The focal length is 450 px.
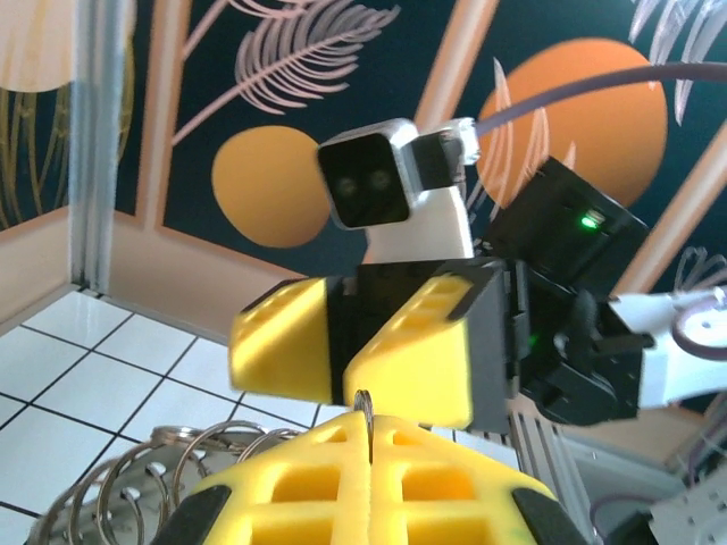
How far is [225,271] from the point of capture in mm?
704

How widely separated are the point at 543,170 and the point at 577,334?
3.75 inches

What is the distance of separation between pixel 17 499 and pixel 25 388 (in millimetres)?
137

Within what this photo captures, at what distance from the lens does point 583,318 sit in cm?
25.8

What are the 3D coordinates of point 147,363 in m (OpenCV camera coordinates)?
(-0.280, 0.116, 0.584)

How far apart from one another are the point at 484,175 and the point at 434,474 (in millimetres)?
567

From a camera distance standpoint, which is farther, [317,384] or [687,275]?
[687,275]

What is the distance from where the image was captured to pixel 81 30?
0.545m

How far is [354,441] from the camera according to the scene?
0.257 feet

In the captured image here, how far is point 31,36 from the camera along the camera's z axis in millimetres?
486

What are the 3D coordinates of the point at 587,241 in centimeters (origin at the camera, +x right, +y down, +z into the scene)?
(12.0, -1.8, 23.7)

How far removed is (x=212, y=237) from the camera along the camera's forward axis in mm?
682

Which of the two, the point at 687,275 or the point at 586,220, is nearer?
the point at 586,220

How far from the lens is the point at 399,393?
131mm

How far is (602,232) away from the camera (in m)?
0.235

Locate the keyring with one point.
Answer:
[366,407]

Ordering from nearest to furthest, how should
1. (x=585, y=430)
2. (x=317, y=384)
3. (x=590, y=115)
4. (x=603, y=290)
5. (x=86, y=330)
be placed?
1. (x=317, y=384)
2. (x=603, y=290)
3. (x=590, y=115)
4. (x=86, y=330)
5. (x=585, y=430)

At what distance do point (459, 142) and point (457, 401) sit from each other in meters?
0.115
